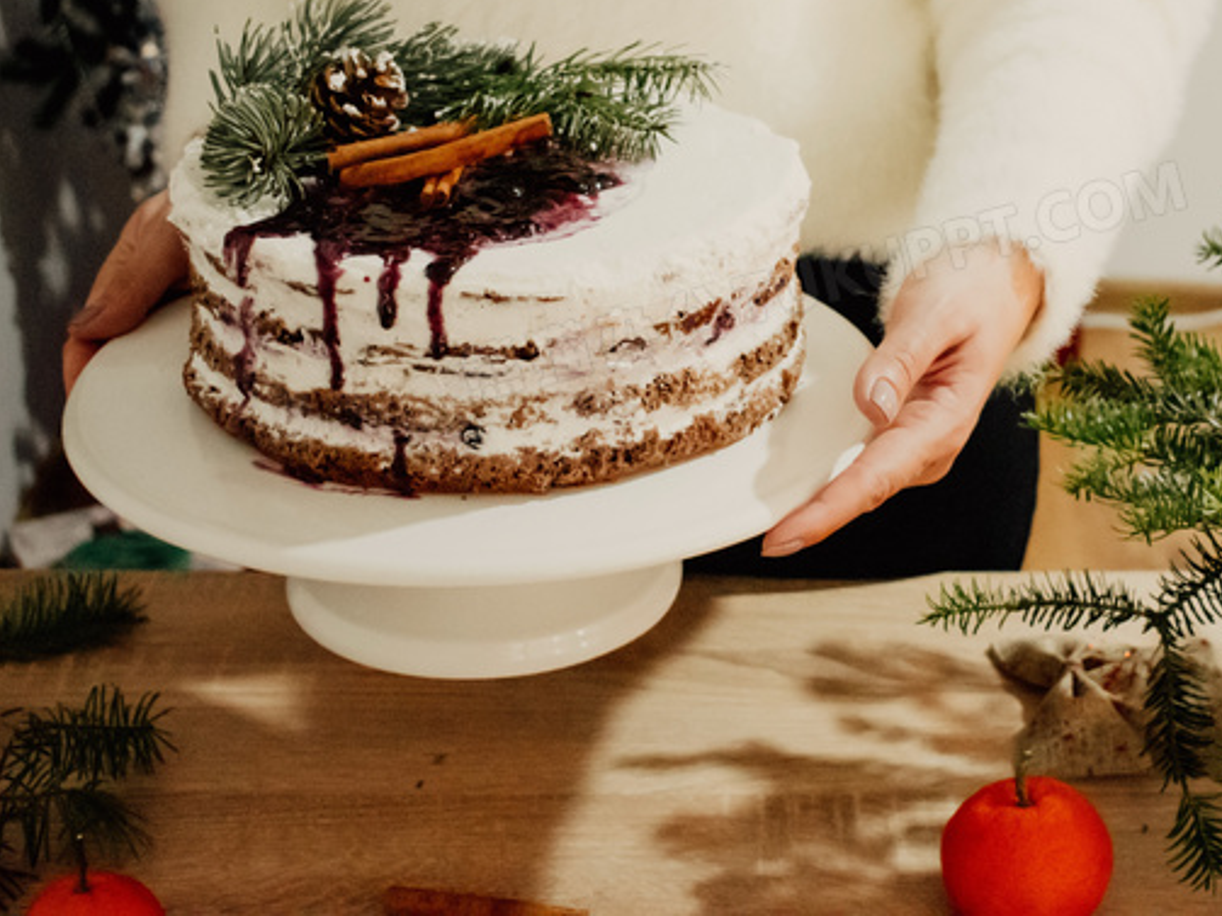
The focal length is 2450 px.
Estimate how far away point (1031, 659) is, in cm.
106.7
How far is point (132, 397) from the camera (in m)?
0.965
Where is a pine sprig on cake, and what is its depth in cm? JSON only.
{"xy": [414, 88], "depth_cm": 99.2}
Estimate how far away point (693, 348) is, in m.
0.944
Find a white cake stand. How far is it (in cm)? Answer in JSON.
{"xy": [450, 543], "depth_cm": 87.2}
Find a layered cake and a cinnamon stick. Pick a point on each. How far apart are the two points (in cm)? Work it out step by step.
Layered cake: at (501, 309), depth ~ 89.8 cm
Cinnamon stick: at (448, 154), depth ~ 93.0 cm
Gap in the image plane ~ 6.4 cm
Depth gap = 93.0 - 89.8 = 3.2 cm
Straight-line distance = sqrt(gap in the image plane**2 + depth gap**2) = sqrt(6.4**2 + 3.2**2) = 7.2 cm
